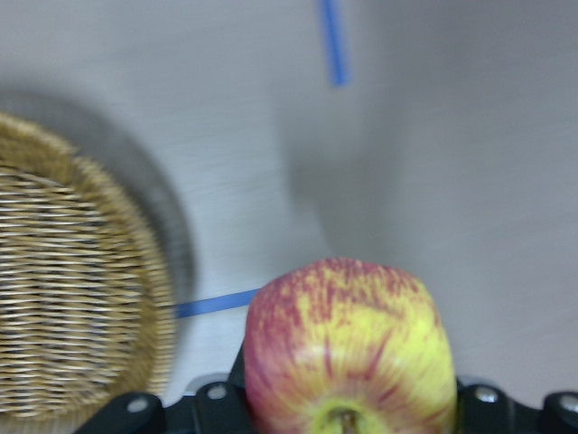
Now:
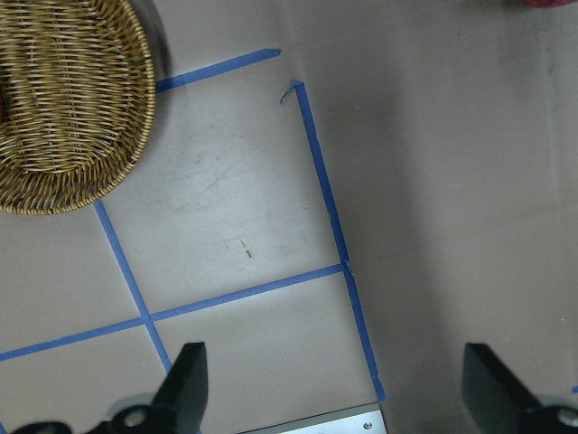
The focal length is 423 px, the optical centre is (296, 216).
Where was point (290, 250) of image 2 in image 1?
out of view
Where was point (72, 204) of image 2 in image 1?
out of view
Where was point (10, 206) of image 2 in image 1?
out of view
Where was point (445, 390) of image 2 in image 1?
out of view
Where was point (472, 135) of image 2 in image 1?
out of view
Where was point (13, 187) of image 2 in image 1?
out of view
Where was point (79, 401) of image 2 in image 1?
out of view
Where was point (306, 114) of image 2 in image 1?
hidden
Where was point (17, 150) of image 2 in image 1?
out of view
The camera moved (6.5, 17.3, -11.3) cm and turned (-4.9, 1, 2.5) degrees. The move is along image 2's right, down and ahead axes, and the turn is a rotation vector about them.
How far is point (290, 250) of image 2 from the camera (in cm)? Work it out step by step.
In image 1: out of view, so can't triangulate
Depth by eye ≈ 47.3 cm
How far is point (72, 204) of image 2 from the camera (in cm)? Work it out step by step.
In image 1: out of view, so can't triangulate
Depth by eye ≈ 41.0 cm
